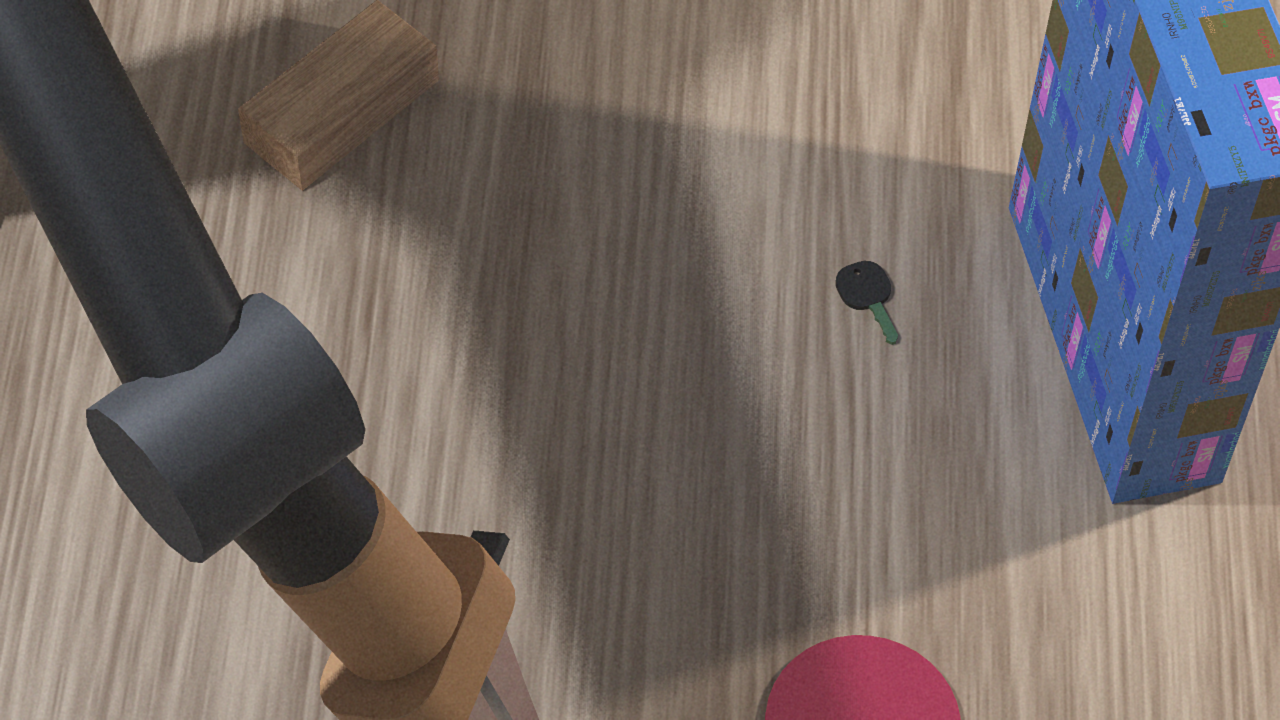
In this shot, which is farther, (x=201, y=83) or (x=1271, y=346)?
(x=201, y=83)

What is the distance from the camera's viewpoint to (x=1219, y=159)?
1.29 metres

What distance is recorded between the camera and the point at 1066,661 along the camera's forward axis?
1.47 meters

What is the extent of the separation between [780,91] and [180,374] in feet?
2.19

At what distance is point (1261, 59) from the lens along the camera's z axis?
131.8 centimetres

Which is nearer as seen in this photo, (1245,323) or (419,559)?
(419,559)

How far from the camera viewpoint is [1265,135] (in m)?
1.30

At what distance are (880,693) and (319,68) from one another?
1.545ft

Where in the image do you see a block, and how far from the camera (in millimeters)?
[339, 94], 1611 millimeters

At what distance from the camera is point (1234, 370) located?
4.680 feet

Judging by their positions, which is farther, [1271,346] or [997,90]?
[997,90]

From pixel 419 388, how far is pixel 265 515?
47.0cm

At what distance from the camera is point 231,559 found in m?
1.50

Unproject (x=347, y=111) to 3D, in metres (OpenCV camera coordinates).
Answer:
(-0.160, -0.136, 1.605)

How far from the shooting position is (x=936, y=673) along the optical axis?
1.46 metres

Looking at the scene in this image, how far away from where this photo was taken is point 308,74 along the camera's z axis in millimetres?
1618

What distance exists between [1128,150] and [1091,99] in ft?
0.17

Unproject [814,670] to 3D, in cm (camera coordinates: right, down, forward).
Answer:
(8.7, 15.5, 146.3)
